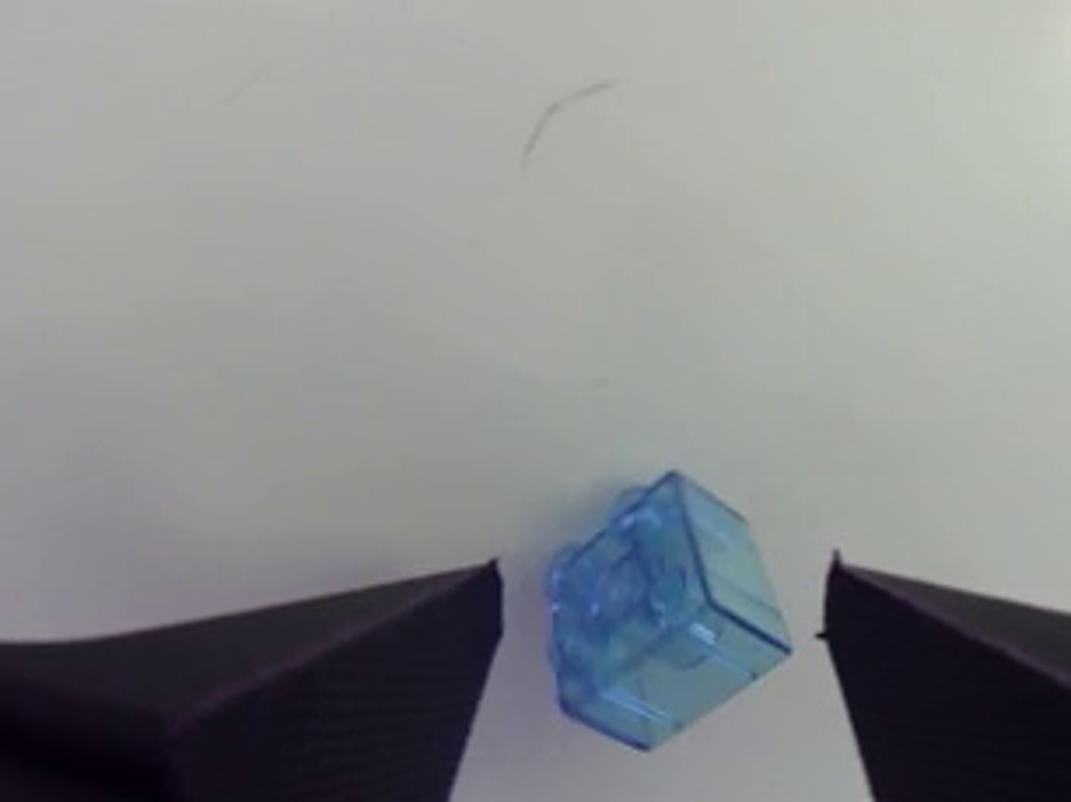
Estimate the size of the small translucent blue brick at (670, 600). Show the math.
Actual size ≈ 4.1 cm
Edge pixels: (553, 679), (754, 545)
Size in the image = √((754 - 553)² + (679 - 545)²) = 242 px
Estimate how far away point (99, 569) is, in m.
0.145
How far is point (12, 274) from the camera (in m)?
0.139
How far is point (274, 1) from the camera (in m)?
0.133
